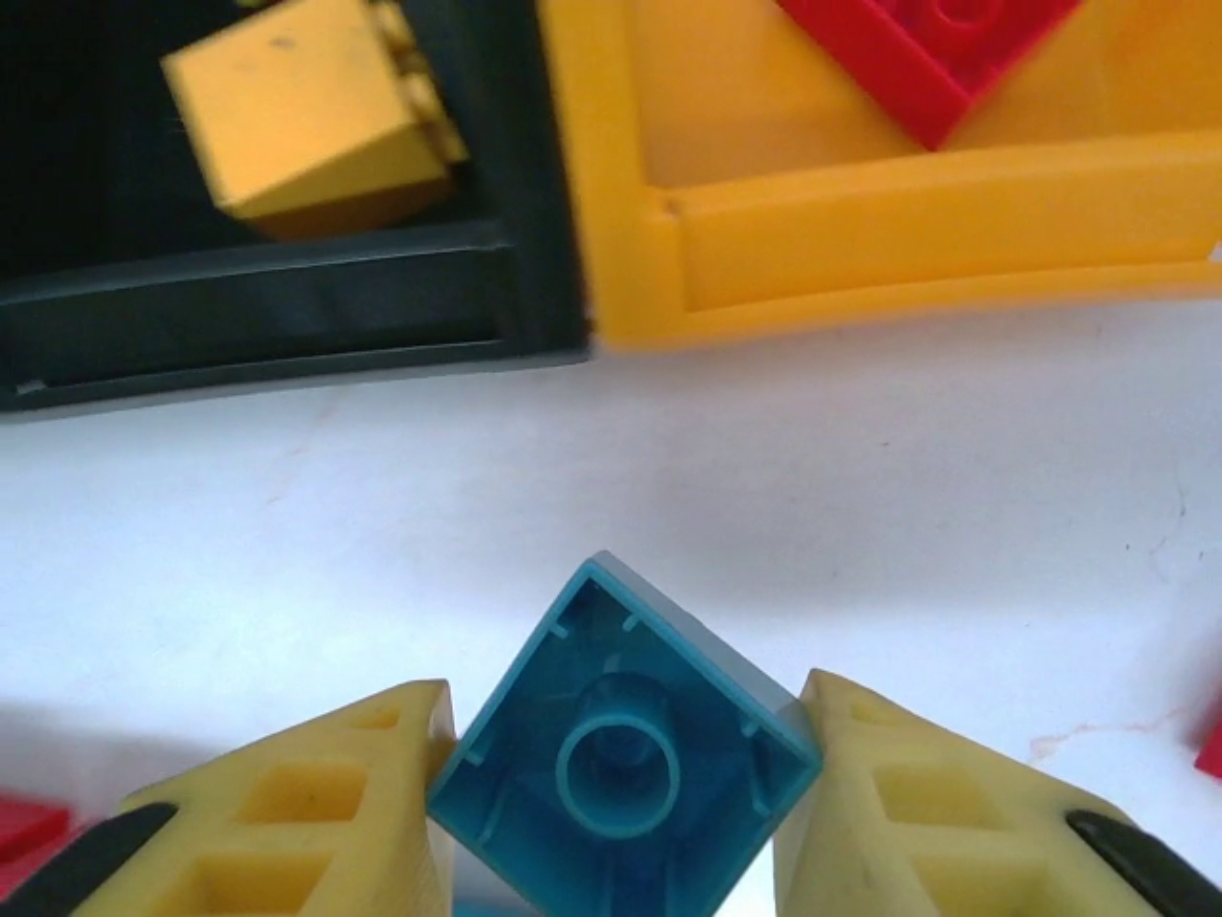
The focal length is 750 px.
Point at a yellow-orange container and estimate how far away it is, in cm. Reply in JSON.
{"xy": [753, 199], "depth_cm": 11.5}
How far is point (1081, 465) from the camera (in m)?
0.15
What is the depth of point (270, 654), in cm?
16.3
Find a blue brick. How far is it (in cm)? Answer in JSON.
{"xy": [631, 765], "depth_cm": 9.0}
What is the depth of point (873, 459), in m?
0.16
